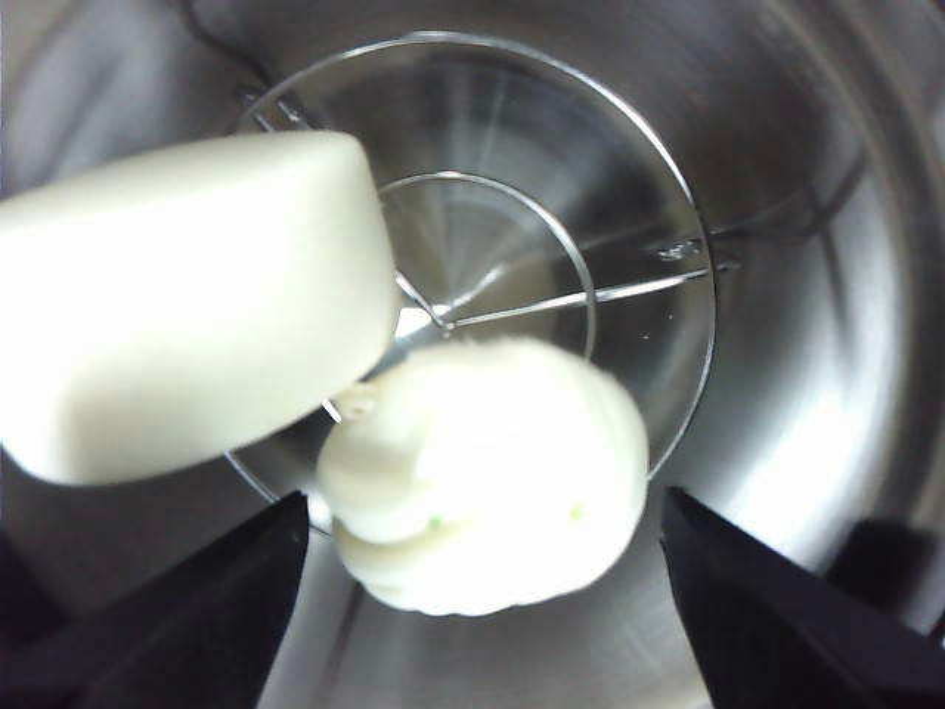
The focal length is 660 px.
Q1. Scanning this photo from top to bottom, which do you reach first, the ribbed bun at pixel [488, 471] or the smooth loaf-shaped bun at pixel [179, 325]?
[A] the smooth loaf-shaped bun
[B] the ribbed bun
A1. A

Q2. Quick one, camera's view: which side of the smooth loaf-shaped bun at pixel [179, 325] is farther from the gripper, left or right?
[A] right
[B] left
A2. B

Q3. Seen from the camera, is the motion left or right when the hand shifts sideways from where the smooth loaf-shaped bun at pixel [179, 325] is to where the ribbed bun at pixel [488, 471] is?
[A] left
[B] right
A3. B

